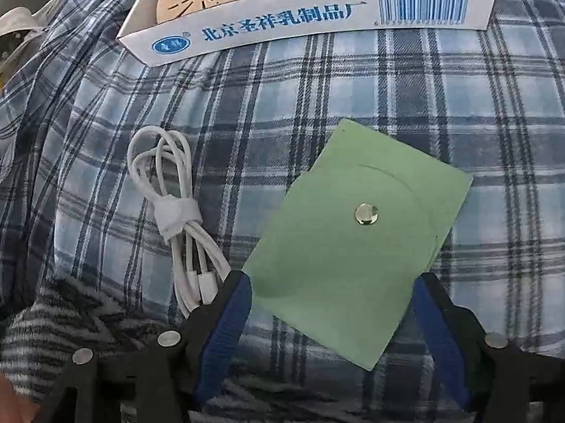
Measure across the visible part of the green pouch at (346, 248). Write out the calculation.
Physical size ≈ 9.8 cm
Opposite edges: (300, 332), (404, 144)
Apparent size = √((404 − 300)² + (332 − 144)²) = 215 px
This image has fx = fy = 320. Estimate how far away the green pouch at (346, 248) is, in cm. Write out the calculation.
Distance = focal length × physical size ÷ apparent size = 320 × 9.8 ÷ 215 = 14.6 cm
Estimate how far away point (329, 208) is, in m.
0.141
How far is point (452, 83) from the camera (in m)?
0.149
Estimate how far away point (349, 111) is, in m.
0.157
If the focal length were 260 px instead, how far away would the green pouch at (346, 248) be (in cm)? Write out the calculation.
Distance = focal length × physical size ÷ apparent size = 260 × 9.8 ÷ 215 = 11.9 cm
